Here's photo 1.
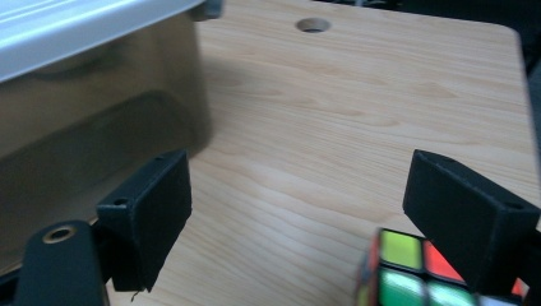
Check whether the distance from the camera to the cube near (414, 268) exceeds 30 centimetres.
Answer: No
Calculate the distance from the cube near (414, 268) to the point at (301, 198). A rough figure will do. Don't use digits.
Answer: Ten centimetres
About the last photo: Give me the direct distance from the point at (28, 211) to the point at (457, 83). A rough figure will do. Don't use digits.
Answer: Thirty-eight centimetres
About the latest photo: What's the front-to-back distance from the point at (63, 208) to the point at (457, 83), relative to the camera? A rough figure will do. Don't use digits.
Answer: Ten centimetres
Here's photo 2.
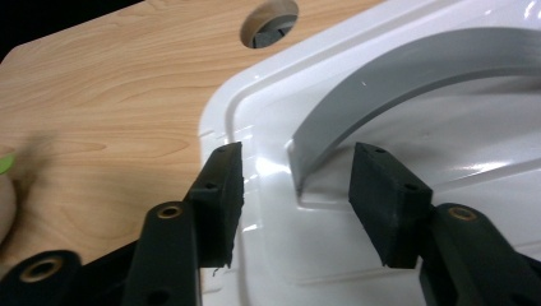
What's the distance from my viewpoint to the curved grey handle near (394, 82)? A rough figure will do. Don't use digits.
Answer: Nine centimetres
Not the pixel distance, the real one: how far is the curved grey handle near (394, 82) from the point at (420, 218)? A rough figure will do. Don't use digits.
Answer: Five centimetres
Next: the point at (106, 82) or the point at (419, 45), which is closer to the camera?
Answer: The point at (419, 45)
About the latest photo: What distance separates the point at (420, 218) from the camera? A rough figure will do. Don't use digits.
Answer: Seven centimetres
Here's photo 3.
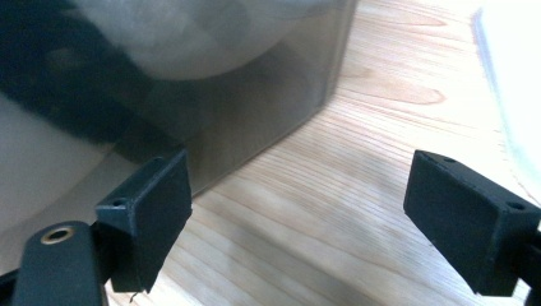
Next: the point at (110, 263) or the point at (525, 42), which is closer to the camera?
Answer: The point at (110, 263)
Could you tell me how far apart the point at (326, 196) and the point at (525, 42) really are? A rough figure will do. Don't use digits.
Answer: Fifteen centimetres
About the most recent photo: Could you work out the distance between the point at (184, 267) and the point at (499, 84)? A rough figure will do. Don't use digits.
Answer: Eighteen centimetres
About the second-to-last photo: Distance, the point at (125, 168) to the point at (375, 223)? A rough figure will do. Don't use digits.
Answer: Twenty centimetres
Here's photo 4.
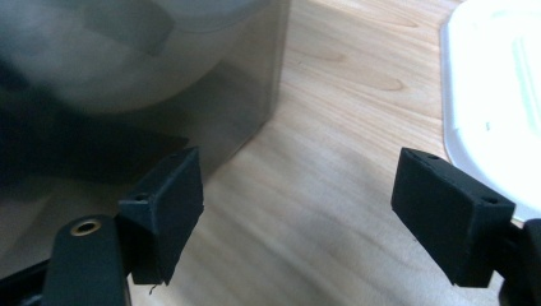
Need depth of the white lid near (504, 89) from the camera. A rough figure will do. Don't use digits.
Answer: Sixteen centimetres
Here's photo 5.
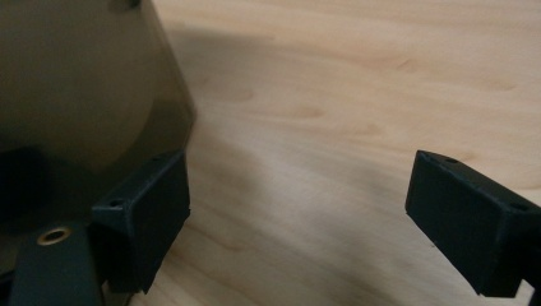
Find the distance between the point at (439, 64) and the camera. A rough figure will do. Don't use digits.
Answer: Eighteen centimetres
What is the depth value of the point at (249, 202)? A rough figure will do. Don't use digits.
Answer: Fifteen centimetres
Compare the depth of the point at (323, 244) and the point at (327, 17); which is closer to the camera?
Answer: The point at (323, 244)
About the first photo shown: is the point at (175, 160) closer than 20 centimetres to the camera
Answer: Yes
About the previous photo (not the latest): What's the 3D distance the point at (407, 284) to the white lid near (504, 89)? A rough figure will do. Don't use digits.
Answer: Fourteen centimetres
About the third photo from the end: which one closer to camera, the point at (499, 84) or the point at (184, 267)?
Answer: The point at (184, 267)
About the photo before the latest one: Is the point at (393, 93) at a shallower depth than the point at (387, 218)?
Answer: No
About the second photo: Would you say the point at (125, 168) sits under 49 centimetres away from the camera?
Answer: Yes
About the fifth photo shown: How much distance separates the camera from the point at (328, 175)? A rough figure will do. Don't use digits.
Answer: Fifteen centimetres
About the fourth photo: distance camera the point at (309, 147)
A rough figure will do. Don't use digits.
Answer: Fifteen centimetres
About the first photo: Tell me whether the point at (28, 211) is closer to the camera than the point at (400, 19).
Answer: Yes
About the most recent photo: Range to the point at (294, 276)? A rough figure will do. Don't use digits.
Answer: Twelve centimetres
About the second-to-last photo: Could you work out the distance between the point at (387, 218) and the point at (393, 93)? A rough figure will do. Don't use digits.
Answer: Eight centimetres
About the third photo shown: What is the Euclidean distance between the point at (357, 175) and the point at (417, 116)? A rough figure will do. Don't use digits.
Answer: Five centimetres
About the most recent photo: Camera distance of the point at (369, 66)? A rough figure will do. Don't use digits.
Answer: Nineteen centimetres
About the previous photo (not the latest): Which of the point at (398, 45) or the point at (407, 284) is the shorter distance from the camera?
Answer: The point at (407, 284)
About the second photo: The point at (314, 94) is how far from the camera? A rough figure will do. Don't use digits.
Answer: Seventeen centimetres
